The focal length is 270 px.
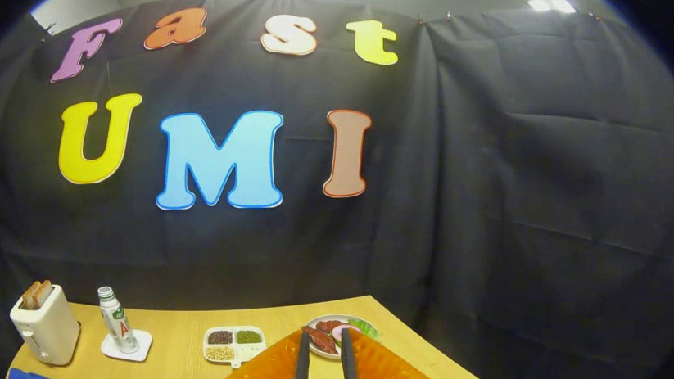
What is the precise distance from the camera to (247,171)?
751mm

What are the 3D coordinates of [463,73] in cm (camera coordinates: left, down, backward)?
(-45.4, -50.0, -81.0)

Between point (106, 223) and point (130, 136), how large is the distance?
12.09 inches

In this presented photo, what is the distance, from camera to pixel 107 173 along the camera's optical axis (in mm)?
576

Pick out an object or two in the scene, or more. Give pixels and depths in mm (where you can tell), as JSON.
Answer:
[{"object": "divided dish", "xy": [233, 343], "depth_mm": 532}, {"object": "bottle", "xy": [118, 322], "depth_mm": 388}, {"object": "toaster", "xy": [45, 326]}]

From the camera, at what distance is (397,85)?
90.6cm

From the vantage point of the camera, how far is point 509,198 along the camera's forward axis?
2.270ft

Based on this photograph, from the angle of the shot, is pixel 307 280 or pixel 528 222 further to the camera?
pixel 307 280

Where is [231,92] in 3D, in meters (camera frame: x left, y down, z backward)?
(0.308, -0.348, -0.719)

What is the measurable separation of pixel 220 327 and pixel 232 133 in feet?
2.097

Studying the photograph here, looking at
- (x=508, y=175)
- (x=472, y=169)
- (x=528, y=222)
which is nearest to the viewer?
(x=528, y=222)

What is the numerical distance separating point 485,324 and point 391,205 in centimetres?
57.7

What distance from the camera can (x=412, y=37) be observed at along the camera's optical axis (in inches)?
35.45

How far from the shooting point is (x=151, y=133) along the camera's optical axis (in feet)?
2.076

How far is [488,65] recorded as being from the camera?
2.387ft

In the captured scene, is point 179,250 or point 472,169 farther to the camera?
point 472,169

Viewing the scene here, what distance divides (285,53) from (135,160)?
599 mm

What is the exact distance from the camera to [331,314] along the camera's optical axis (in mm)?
771
